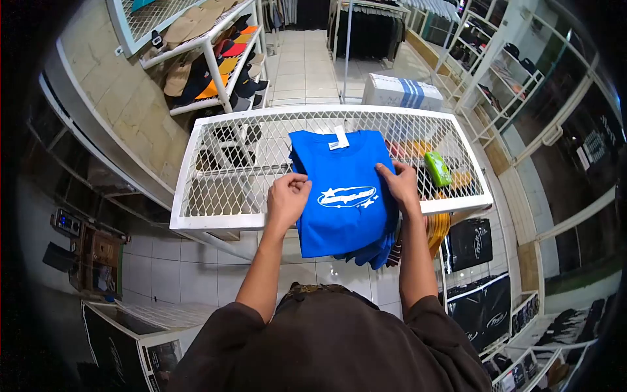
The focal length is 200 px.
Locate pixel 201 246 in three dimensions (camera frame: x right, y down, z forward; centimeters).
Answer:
(-98.5, 41.7, 135.5)

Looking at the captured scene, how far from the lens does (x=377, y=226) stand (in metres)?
0.462

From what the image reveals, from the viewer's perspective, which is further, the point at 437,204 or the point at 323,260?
the point at 323,260

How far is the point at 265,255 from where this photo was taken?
13.64 inches

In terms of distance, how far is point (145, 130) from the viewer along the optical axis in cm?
47.0

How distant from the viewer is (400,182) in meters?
0.407

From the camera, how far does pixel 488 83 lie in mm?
1535

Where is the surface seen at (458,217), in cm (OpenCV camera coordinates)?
(54.9, 9.5, 69.2)

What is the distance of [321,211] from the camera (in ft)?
1.475

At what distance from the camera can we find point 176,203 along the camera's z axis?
450mm

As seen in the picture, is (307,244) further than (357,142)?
No

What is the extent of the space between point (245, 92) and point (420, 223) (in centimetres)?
107.0

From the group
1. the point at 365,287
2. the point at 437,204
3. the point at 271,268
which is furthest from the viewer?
the point at 365,287

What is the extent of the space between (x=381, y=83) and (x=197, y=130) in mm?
1270

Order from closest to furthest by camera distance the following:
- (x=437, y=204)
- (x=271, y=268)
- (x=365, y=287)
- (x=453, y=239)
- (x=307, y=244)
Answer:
(x=271, y=268)
(x=307, y=244)
(x=437, y=204)
(x=453, y=239)
(x=365, y=287)

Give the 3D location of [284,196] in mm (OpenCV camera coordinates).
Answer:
(-77, 4, 377)

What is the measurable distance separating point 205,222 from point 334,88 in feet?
7.362

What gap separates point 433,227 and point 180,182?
34.72 inches

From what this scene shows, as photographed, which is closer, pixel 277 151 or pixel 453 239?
pixel 277 151

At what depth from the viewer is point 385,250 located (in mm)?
703

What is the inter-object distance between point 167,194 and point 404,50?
13.178ft

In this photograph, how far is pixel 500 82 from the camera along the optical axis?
1.441 m

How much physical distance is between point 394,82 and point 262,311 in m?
1.609
